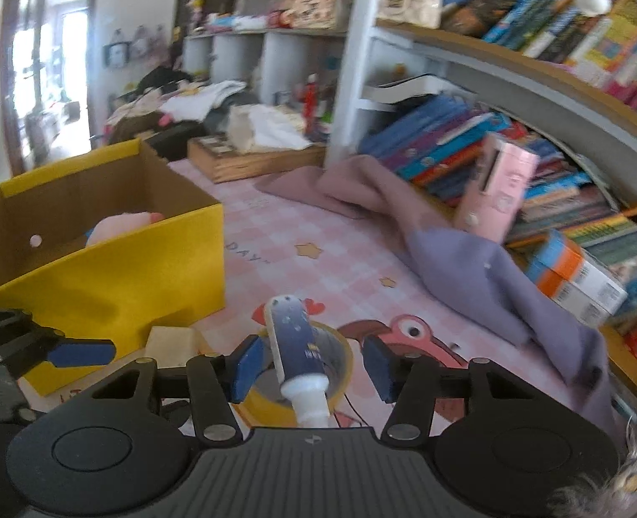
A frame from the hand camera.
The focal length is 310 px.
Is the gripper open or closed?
It's open.
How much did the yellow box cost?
The photo doesn't show what the yellow box cost, so I can't tell.
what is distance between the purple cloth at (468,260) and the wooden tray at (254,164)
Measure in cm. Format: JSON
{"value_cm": 39.8}
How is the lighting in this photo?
Bright light comes in from the background at the upper left, while the gripper in front looks dark.
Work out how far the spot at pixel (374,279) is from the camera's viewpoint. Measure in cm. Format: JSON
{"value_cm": 38.6}
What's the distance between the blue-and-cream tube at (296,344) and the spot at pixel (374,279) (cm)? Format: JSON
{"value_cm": 20.3}
